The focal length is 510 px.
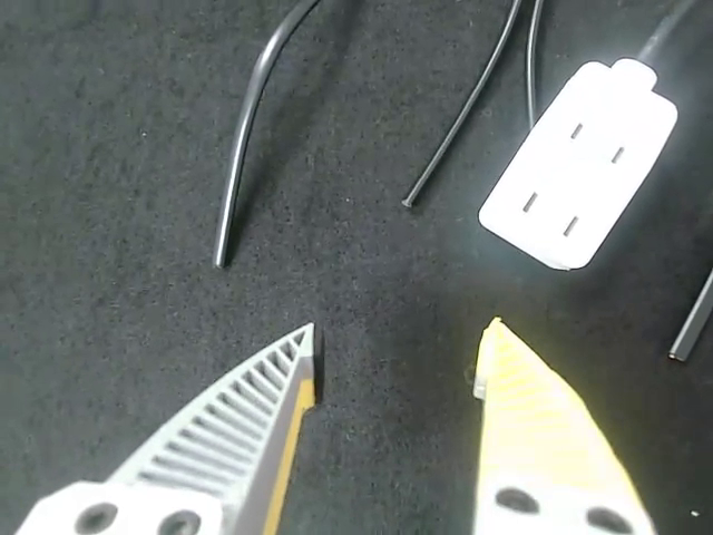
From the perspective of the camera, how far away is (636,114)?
0.427 ft

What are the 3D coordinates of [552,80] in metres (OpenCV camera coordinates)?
(0.064, -0.055, 0.157)

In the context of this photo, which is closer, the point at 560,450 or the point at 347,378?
the point at 560,450

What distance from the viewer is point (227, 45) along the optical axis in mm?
177

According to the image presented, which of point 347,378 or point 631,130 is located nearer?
point 631,130

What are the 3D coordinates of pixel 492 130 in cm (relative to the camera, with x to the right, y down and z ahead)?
(4.6, -4.0, 15.8)

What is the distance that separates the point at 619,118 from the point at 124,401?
17.0cm

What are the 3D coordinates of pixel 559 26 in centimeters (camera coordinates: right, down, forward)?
(6.7, -7.3, 15.9)

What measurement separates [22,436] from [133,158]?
0.335 ft

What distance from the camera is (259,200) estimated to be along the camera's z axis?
0.168 meters

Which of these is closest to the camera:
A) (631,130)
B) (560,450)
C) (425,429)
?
(560,450)

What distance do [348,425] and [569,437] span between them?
7.8 cm

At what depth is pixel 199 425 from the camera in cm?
9.3

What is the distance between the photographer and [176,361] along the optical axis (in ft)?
0.547

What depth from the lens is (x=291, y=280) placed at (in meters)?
0.163

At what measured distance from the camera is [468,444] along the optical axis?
149 mm

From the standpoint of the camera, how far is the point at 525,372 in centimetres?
11.0

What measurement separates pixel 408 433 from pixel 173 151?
12.1 cm

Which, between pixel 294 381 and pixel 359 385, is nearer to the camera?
pixel 294 381

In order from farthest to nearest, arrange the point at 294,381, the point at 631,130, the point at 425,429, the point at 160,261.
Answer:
the point at 160,261
the point at 425,429
the point at 631,130
the point at 294,381

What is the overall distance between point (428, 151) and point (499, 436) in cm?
9.6

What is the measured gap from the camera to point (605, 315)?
0.482ft

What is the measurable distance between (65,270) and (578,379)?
171 millimetres
